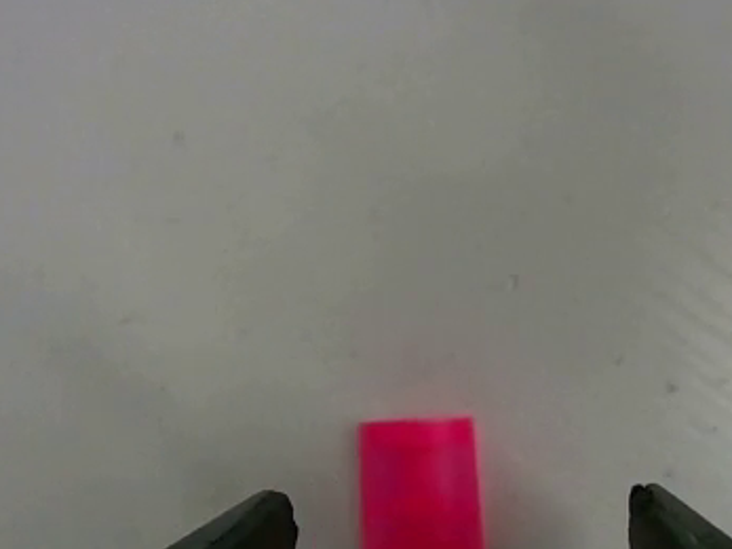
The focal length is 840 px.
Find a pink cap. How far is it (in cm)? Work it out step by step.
Pixel: (416, 465)
Opposite edges: (362, 497), (478, 493)
Span in pixels = sqrt((478 - 362)**2 + (497 - 493)**2) = 116 px
True span ~ 2.5 cm
Depth = focal length * true span / span in pixels = 840 * 2.5 / 116 = 18.1 cm
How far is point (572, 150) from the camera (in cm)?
19.2
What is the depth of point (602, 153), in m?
0.19
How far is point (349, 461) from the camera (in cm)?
19.0
